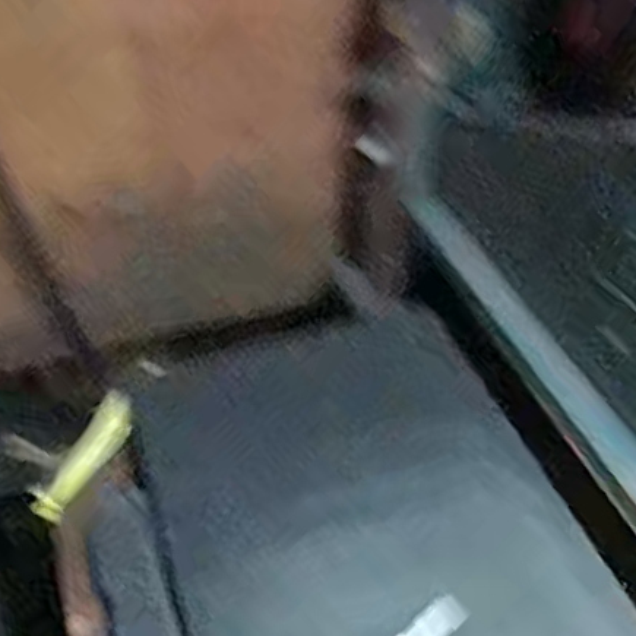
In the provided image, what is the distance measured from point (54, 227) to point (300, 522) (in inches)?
22.86

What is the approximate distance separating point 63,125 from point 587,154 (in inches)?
23.44

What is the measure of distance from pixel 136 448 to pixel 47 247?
0.426m

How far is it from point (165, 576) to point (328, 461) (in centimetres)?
17.2

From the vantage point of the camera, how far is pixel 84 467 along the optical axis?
81.5 centimetres

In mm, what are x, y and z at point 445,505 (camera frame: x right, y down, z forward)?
(102, 151, 713)

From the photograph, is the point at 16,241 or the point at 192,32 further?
the point at 16,241

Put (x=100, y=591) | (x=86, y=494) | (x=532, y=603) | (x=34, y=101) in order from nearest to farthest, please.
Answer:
(x=532, y=603) → (x=100, y=591) → (x=86, y=494) → (x=34, y=101)

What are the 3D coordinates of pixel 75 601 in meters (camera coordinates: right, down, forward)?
(-0.199, 0.233, 0.714)

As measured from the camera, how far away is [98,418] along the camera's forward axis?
2.674ft

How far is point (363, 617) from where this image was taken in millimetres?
633

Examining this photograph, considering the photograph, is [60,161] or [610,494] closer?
[610,494]

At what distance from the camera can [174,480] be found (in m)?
0.749

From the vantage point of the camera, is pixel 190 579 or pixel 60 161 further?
pixel 60 161

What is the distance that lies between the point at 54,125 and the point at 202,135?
18.9cm

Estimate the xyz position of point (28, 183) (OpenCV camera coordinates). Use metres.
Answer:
(-0.354, -0.164, 1.069)

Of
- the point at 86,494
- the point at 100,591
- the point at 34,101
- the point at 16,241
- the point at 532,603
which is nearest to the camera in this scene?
the point at 532,603

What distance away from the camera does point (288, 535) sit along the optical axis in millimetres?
700

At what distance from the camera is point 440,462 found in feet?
2.460

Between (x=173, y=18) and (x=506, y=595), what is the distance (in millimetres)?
688

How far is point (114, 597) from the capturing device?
2.280 ft

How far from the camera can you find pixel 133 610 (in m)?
0.677

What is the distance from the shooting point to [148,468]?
76.4cm
